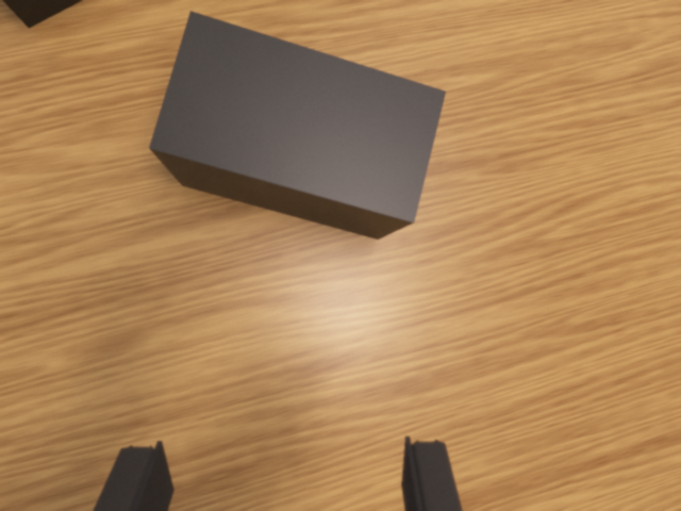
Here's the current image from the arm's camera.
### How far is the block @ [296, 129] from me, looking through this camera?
~6.8 in.

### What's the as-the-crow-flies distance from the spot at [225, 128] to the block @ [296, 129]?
~1.0 in.

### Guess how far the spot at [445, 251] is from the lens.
~9.5 in.

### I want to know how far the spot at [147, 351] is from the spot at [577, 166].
~8.9 in.

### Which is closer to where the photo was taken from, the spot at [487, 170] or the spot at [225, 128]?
The spot at [225, 128].

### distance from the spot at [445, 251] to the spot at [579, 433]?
~4.4 in.

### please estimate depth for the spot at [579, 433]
~9.6 in.

